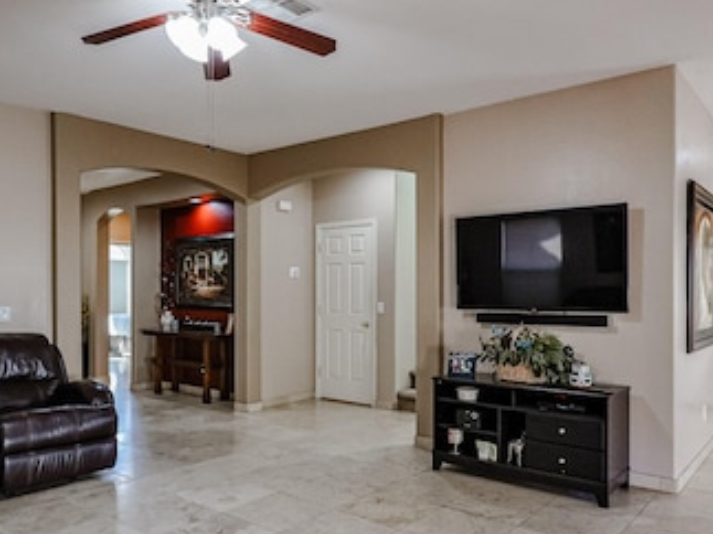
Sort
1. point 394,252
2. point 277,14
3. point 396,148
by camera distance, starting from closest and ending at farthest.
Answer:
point 277,14
point 396,148
point 394,252

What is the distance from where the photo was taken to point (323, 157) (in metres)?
5.95

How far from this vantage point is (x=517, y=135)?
4.78 metres

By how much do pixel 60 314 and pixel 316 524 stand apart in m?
2.94

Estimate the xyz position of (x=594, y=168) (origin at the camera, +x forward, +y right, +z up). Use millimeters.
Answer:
(4396, 1638, 669)

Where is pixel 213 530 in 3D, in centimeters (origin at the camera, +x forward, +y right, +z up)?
(330, -79, -145)

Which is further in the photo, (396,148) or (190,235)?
(190,235)

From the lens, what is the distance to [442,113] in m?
5.18

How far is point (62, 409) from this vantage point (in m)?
4.07

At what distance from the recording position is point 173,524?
3.39 metres

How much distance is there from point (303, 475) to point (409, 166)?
268 cm

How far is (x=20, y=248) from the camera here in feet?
15.9

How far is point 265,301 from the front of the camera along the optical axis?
6895 mm

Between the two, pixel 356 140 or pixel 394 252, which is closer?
pixel 356 140

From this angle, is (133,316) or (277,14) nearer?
(277,14)

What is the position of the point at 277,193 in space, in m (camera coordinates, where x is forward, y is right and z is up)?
(6.98, -0.91, 0.82)

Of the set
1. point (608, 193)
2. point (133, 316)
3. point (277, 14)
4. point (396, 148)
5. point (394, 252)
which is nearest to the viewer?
point (277, 14)

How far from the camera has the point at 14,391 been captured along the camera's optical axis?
424 cm

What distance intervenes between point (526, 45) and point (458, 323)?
2184 mm

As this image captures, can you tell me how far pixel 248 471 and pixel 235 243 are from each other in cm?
333

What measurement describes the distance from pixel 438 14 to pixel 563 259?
1.95m

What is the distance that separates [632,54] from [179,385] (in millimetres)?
6257

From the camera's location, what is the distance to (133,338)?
8.42m
